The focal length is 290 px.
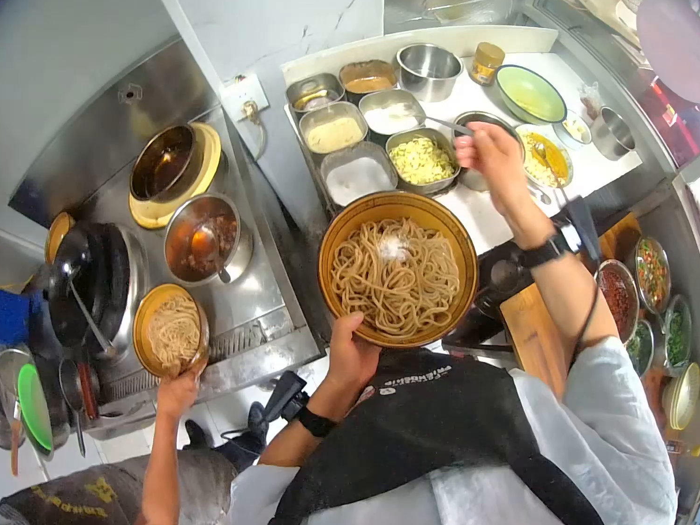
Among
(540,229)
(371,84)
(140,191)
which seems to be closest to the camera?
(540,229)

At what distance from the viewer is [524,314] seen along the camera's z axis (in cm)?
52.0

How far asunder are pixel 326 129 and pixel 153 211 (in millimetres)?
498

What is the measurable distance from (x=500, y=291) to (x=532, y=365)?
1.787 ft

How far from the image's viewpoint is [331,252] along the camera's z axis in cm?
37.1

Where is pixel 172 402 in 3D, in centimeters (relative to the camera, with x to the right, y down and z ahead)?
(-31.3, 24.6, 39.4)

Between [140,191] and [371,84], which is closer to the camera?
[371,84]

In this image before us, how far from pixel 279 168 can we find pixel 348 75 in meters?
0.438

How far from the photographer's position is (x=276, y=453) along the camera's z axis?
29.7cm

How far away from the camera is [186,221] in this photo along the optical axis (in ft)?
1.875

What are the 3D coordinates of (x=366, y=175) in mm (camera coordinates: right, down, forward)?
(27, -141, 457)

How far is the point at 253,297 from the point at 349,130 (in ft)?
1.296

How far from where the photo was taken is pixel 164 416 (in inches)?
14.11

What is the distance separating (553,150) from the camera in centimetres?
46.2

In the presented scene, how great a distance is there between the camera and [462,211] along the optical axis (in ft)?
1.502

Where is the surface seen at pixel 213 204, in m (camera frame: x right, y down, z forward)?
(-0.309, -0.133, 0.596)

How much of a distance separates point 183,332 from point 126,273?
0.282 metres

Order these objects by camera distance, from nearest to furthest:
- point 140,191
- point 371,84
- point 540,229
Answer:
point 540,229 → point 371,84 → point 140,191

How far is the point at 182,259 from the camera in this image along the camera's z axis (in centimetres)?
58.9

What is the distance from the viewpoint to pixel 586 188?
1.450 ft

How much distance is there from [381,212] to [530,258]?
204 mm

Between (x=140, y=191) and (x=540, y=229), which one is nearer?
(x=540, y=229)
